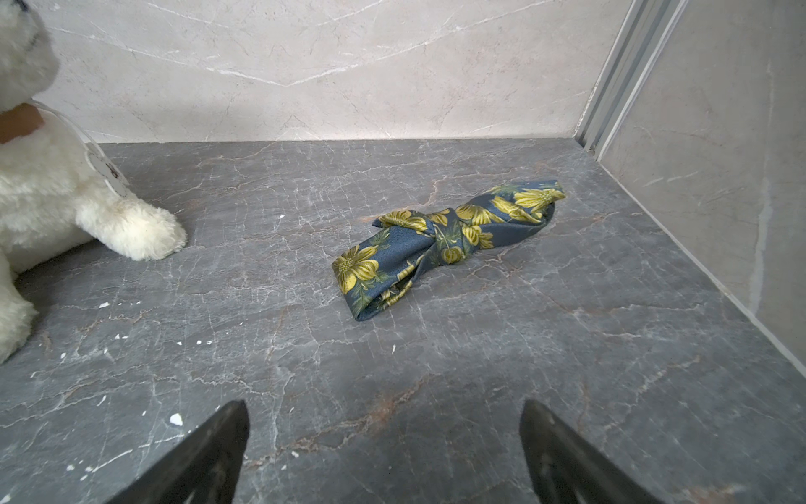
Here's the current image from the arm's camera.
- If this photo were mirrored left to right, would the white plush dog end up on the left half?
A. no
B. yes
- A
- Which vertical edge of the frame is the closest one to the white plush dog, left or right?
A. left
B. right
- A
